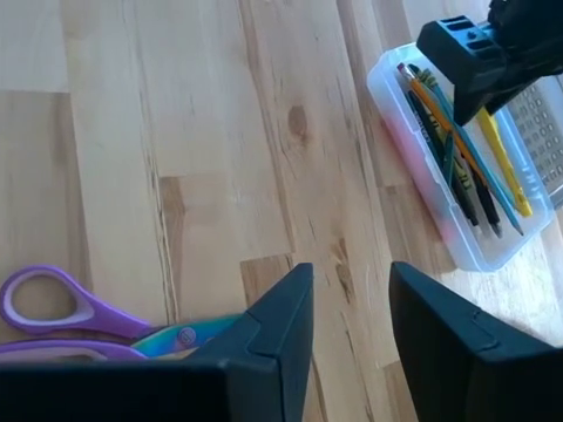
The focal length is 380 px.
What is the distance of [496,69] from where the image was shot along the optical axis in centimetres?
23.6

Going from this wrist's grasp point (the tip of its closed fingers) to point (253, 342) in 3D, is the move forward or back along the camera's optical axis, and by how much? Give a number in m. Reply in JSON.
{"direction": "back", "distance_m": 0.044}

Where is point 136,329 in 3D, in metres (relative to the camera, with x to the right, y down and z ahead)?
(-0.084, 0.070, 0.230)

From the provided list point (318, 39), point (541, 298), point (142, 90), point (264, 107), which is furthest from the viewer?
point (541, 298)

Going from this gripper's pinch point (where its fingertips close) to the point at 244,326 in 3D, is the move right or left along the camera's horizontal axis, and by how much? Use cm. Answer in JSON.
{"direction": "left", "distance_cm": 2.7}

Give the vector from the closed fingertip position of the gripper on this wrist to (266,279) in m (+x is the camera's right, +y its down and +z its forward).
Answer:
(-0.030, 0.029, 0.163)

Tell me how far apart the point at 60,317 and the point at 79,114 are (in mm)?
120

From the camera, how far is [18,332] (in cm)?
21.1

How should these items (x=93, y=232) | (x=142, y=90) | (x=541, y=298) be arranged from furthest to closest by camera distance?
(x=541, y=298), (x=142, y=90), (x=93, y=232)

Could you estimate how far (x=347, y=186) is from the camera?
0.315 m

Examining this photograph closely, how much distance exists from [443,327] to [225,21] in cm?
29.6

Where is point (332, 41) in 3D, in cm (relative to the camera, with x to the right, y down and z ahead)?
(4.7, -15.3, 34.0)

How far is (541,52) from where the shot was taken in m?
0.241

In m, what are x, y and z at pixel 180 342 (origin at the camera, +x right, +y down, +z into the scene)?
(-0.061, 0.081, 0.238)

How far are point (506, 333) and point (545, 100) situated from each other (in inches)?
18.79

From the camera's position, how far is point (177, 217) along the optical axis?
10.04 inches

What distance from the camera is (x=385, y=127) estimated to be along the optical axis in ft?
1.136

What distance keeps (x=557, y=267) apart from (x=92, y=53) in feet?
1.642

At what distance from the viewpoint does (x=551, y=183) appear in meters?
0.410

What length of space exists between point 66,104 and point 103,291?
11.5 cm

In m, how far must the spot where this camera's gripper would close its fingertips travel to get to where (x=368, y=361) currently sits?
0.213

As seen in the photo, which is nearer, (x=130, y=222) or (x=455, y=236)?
(x=130, y=222)

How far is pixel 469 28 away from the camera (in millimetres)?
247

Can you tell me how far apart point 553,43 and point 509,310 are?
25.5 centimetres

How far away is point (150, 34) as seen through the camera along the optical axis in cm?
27.2

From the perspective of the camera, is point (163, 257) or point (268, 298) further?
point (163, 257)

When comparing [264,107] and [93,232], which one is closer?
[93,232]
